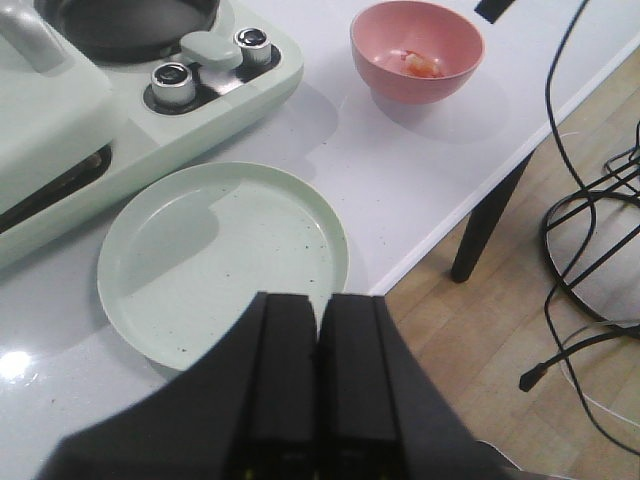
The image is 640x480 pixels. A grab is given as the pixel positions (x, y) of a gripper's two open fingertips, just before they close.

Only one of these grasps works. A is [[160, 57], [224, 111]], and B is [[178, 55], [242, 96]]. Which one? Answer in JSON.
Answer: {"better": "B", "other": "slips"}

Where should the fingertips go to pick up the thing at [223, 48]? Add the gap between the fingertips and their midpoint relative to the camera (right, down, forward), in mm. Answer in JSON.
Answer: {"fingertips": [[175, 87], [249, 58]], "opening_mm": 71, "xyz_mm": [-90, -123, 415]}

